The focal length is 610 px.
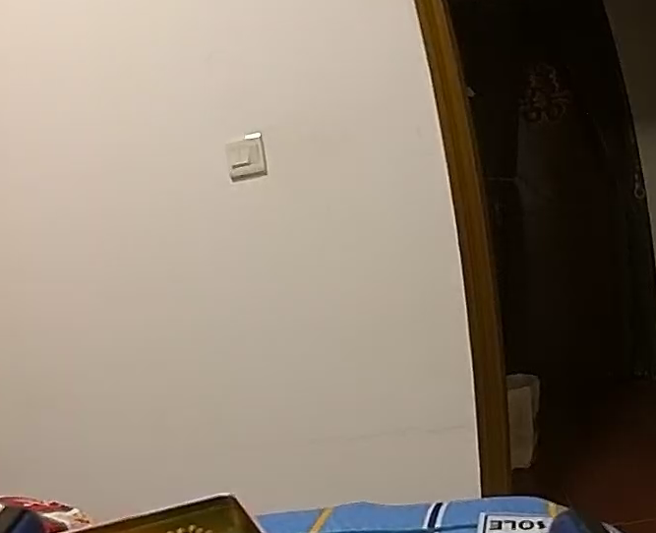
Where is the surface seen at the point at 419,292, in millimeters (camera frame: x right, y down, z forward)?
(198, 55, 1299)

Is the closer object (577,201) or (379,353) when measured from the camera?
(379,353)

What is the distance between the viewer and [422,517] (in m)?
0.368

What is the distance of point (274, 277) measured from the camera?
53.00 inches

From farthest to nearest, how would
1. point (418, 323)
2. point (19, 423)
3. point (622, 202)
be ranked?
1. point (622, 202)
2. point (19, 423)
3. point (418, 323)

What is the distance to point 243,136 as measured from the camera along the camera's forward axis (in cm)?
134.8

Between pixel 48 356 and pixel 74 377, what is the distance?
0.305 feet

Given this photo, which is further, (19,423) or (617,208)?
(617,208)

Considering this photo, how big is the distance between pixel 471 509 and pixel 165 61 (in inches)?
50.98

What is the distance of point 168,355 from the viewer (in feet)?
4.564

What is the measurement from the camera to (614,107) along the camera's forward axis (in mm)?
2664

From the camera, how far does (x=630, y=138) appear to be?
8.720 feet

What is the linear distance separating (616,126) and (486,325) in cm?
193.8

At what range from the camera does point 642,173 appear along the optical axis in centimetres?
266.2

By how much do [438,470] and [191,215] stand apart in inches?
32.14

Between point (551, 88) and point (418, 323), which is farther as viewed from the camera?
point (551, 88)

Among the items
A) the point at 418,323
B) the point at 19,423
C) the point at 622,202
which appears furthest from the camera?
the point at 622,202

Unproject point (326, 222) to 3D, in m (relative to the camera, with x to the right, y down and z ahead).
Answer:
(-0.004, -0.096, 1.325)

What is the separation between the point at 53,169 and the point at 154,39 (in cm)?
41.9

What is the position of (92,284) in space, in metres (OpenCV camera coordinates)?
(-0.580, 0.036, 1.417)

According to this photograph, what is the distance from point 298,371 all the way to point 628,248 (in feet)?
6.752

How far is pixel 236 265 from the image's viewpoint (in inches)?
53.50

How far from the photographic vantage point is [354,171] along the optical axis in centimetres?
131.1
